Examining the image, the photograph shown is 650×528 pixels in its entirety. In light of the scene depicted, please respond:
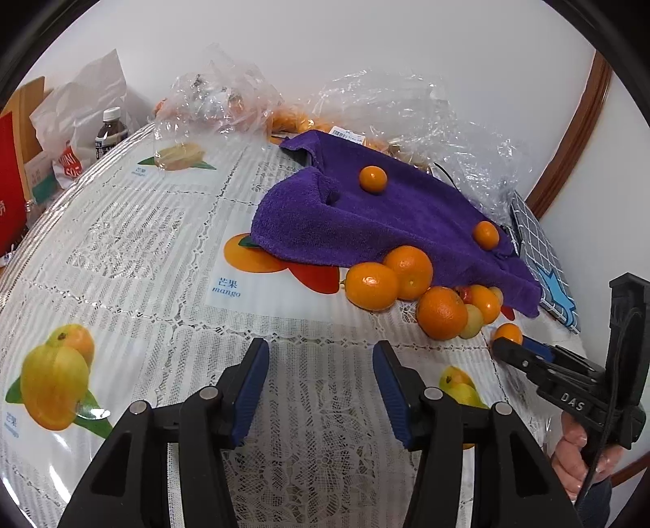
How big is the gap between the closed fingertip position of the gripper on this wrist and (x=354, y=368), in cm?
2.5

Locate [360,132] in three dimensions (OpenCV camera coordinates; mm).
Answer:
(67, -257, 370)

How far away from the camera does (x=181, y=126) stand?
204 mm

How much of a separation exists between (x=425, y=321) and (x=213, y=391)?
0.144 metres

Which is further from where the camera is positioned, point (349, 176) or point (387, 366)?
point (349, 176)

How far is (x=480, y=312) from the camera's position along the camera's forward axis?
178 millimetres

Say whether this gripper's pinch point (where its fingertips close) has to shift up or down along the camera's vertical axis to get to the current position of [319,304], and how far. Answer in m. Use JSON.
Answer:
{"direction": "up", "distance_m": 0.021}

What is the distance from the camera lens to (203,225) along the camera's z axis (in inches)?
6.51

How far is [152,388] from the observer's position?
0.089 metres

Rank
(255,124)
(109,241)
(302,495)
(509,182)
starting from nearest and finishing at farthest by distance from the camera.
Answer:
(302,495)
(109,241)
(255,124)
(509,182)

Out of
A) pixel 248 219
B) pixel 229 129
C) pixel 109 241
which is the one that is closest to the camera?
pixel 109 241

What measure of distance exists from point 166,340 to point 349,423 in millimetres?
102

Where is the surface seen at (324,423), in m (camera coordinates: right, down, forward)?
(0.002, 0.069, 0.108)

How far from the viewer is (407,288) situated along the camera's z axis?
0.561 feet

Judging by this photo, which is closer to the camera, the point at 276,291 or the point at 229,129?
the point at 276,291

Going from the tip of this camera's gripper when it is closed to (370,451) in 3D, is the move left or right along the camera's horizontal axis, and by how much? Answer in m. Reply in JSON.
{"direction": "right", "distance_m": 0.025}

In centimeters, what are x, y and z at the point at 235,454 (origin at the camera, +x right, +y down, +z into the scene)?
(-3.7, 7.4, 8.4)

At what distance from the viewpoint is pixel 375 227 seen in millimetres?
172

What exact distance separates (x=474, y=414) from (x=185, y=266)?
16.5 cm

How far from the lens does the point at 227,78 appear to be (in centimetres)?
24.2

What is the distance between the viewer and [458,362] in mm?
165

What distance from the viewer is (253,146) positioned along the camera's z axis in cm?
28.3

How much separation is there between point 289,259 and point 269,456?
0.397ft

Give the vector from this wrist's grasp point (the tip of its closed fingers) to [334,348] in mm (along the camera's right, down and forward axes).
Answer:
(8, 3, 9)

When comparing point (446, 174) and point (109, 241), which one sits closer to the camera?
point (109, 241)

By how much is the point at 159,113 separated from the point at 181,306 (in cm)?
23.4

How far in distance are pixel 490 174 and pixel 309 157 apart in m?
0.362
